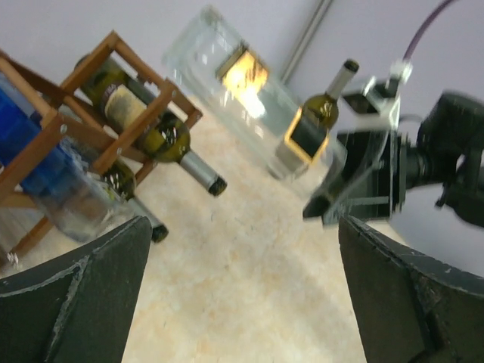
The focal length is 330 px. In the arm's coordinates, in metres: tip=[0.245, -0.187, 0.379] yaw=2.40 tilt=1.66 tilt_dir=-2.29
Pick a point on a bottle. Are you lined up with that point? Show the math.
Bottle: pixel (119, 94)
Where the gripper would land, going straight down: below the picture
Offset right in the picture ~ -0.124 m
Offset up in the picture ~ 0.325 m
Picture right, in the arm's axes = (cos(yaw), sin(yaw)) = (cos(2.40), sin(2.40)) = (-0.737, 0.675)
Picture up, in the arm's axes = (-sin(yaw), cos(yaw)) = (-0.675, -0.737)
Move = offset right * picture right + offset up * picture up = -0.124 * (-0.737, 0.675) + 0.325 * (-0.675, -0.737) = (-0.128, -0.323) m
Goal = tip + move = (0.245, -0.187) + (-0.128, -0.323) = (0.117, -0.510) m
Distance to move = sqrt((-0.128)**2 + (-0.323)**2) = 0.347 m
Lined up (within 0.02 m)? 0.347 >= 0.02, so no
